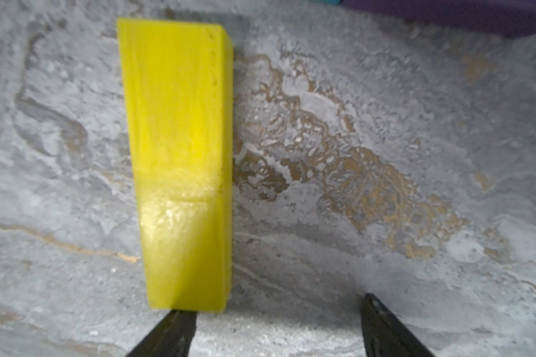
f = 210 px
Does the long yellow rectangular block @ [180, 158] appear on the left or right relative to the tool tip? Left.
